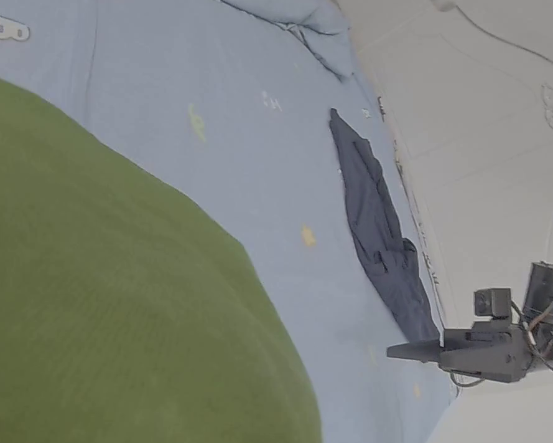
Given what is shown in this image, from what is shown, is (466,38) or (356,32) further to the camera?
(356,32)

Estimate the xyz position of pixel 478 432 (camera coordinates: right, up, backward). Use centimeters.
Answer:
(64.7, -63.9, -78.8)

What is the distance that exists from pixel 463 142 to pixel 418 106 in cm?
21.8

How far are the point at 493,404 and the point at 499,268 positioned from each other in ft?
1.365

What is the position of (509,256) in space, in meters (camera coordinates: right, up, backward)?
(0.707, -0.091, -0.850)

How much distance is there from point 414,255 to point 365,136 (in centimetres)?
38.4

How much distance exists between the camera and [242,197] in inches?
15.76

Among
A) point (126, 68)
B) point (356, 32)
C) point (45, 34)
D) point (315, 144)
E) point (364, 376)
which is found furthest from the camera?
point (356, 32)

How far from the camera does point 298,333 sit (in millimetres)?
391

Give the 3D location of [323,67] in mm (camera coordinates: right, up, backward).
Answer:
(136, 436, -870)

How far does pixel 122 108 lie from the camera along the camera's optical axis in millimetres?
305

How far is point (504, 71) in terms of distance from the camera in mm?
901

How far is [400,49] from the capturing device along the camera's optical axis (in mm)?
1166

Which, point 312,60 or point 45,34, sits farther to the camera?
point 312,60

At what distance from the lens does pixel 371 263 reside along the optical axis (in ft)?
1.974

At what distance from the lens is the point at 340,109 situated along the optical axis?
82.5cm

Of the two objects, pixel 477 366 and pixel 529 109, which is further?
pixel 529 109

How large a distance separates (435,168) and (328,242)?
71.6 centimetres

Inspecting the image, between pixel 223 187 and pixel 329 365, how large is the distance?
0.278 meters

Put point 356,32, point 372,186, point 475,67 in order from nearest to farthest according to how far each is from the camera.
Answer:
1. point 372,186
2. point 475,67
3. point 356,32

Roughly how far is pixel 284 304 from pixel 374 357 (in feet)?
0.805

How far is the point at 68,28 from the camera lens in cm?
28.0

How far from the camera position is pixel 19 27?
0.770 ft
